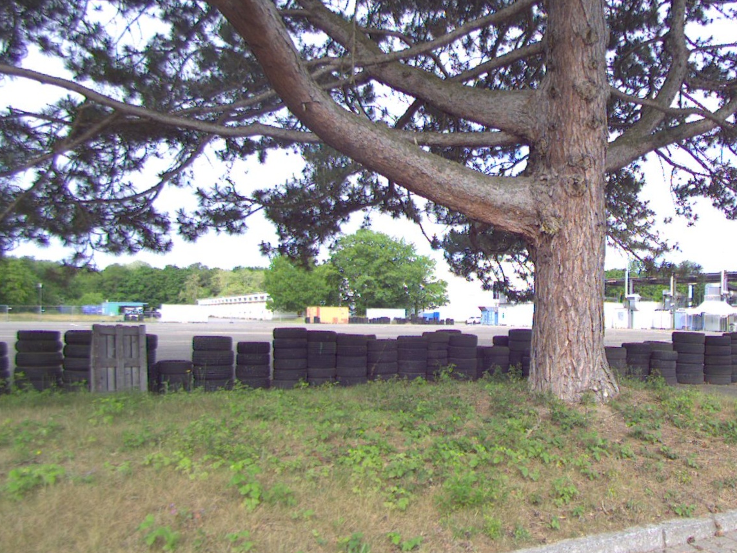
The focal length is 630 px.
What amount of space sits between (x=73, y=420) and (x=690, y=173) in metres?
12.8

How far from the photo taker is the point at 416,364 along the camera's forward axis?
42.7 ft

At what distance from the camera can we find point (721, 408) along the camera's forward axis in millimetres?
7071

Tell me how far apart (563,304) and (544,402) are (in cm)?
114

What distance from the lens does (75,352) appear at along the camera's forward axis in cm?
1075

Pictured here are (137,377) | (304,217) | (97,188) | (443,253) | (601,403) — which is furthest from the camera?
(443,253)

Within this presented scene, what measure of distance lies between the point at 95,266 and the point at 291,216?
504cm

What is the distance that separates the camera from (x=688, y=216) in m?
13.9

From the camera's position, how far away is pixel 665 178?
1376cm

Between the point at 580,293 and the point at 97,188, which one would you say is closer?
the point at 580,293

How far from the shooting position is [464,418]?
6.88m

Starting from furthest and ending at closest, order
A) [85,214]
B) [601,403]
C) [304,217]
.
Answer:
[304,217] > [85,214] > [601,403]

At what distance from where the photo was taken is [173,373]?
11.5 m

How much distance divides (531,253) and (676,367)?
320 inches

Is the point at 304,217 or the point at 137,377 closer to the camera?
the point at 137,377

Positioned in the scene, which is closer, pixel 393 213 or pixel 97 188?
pixel 97 188

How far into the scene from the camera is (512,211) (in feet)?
25.0

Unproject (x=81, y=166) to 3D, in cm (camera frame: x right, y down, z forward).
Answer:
(-369, -136, 909)

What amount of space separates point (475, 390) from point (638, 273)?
4.06 m

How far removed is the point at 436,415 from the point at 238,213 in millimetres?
5371

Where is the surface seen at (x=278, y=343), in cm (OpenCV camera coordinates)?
(-162, 120, 1208)

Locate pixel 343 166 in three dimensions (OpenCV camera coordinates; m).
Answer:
(-0.34, -1.58, 9.80)

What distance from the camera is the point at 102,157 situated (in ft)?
30.5
